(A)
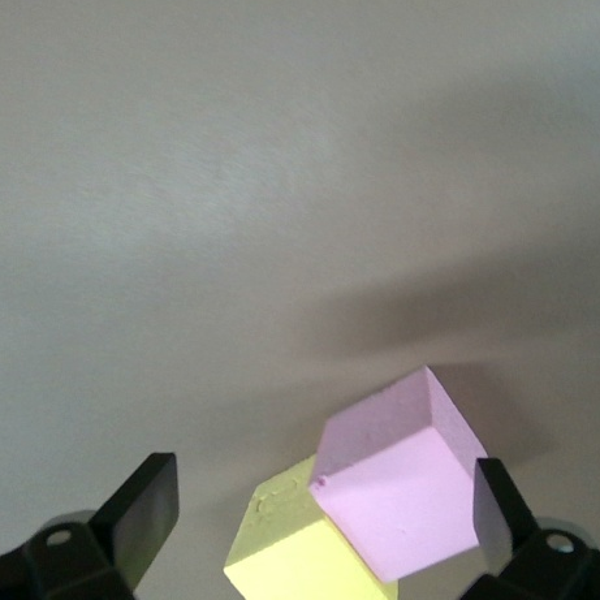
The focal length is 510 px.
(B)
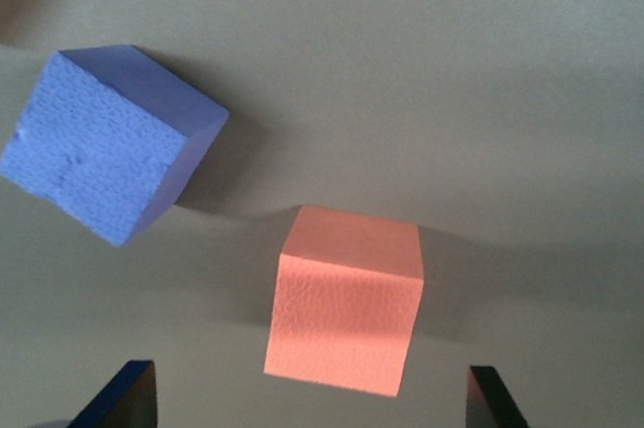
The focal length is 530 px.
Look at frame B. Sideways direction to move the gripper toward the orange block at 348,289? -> right
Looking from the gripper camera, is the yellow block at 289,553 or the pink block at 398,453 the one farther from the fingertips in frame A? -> yellow block
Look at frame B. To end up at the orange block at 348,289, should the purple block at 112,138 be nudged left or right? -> right
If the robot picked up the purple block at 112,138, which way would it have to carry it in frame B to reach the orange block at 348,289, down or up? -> down
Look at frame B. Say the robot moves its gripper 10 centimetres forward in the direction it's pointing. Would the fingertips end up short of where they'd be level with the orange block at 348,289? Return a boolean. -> false
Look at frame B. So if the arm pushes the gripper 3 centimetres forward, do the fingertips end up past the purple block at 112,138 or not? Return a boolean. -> false
